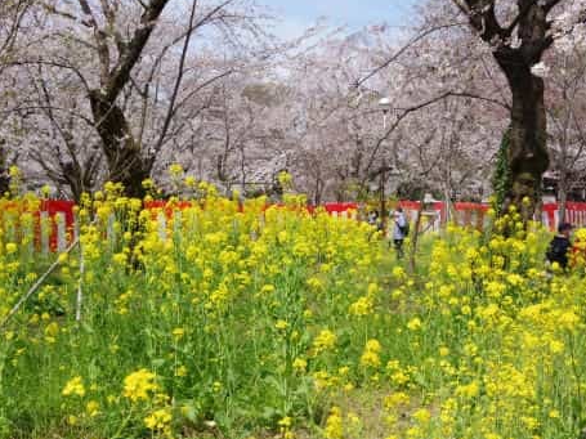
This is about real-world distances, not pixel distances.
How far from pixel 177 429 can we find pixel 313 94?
2364 centimetres

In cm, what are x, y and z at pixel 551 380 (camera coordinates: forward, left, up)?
(401, -150, -94)

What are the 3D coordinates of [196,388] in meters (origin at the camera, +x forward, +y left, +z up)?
(4.07, 0.57, -1.00)

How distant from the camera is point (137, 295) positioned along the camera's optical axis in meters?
5.18

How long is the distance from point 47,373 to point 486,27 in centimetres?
628

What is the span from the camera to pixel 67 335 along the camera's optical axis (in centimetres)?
493

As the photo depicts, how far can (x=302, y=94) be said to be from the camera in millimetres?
27469

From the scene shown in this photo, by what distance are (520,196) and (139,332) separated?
18.9 feet

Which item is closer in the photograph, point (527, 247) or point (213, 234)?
point (213, 234)

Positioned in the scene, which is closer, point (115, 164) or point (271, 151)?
point (115, 164)

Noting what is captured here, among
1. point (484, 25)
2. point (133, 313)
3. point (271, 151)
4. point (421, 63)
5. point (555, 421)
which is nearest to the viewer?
point (555, 421)

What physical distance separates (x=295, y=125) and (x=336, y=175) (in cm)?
314

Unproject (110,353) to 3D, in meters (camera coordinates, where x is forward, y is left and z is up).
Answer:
(4.25, 1.14, -0.83)

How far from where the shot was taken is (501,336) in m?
4.83

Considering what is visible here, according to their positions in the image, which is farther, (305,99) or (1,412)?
(305,99)

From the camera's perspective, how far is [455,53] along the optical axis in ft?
33.8

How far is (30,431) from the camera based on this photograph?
375 cm

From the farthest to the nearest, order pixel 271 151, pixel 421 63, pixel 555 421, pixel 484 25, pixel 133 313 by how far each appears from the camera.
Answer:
1. pixel 271 151
2. pixel 421 63
3. pixel 484 25
4. pixel 133 313
5. pixel 555 421

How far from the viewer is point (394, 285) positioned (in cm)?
1023

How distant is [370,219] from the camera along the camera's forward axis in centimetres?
1751

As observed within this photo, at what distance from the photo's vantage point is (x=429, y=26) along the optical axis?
1044cm

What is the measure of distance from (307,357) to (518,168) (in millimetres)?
5500

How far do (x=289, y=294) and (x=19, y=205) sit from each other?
3.59m
